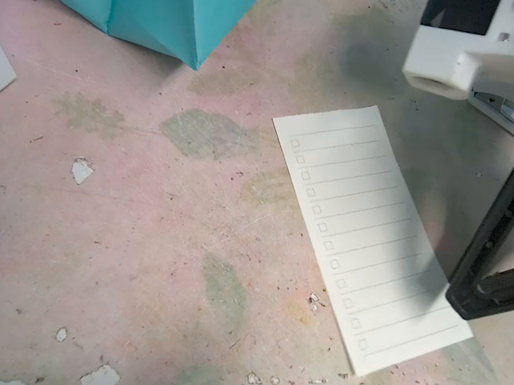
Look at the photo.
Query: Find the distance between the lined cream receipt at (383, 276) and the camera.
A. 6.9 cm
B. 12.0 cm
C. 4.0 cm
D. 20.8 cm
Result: D
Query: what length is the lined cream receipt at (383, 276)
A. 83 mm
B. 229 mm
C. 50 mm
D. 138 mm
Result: D
